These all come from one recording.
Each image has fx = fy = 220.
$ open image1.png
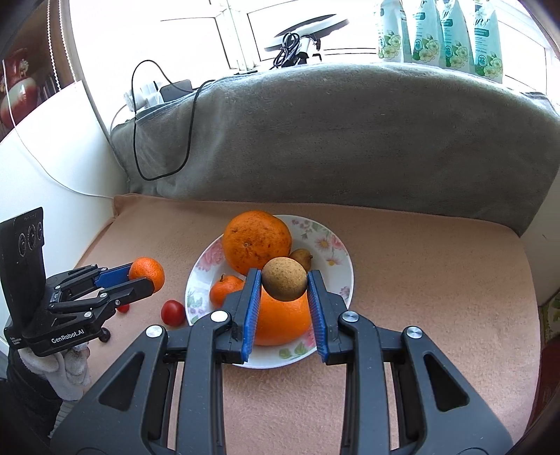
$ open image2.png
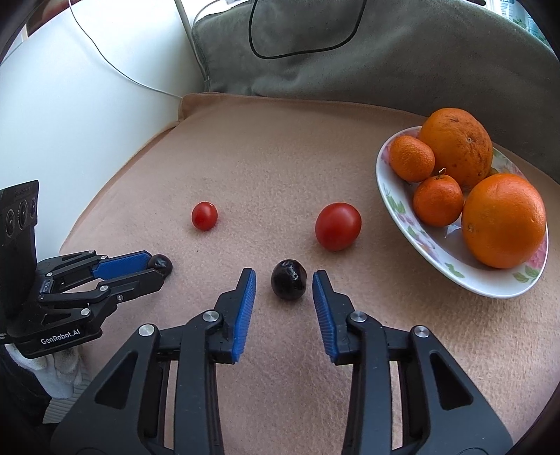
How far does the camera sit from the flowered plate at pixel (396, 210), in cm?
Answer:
~12.3cm
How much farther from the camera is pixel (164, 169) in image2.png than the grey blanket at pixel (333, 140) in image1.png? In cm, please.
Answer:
6.5cm
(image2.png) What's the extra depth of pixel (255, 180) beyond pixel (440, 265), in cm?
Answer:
~12.0cm
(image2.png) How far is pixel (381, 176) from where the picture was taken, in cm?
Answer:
~14.2cm
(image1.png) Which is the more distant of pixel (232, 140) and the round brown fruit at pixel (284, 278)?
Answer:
Pixel (232, 140)
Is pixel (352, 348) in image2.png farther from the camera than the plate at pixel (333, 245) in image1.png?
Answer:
No
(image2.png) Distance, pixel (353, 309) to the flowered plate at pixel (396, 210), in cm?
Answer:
~7.3cm
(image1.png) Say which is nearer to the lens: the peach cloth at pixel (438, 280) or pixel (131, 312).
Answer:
The peach cloth at pixel (438, 280)
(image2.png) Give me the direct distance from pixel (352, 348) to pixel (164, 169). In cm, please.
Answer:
~31.2cm
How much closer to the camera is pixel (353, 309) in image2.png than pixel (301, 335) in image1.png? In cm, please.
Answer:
8.6cm
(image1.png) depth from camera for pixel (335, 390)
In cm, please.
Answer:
~13.9cm
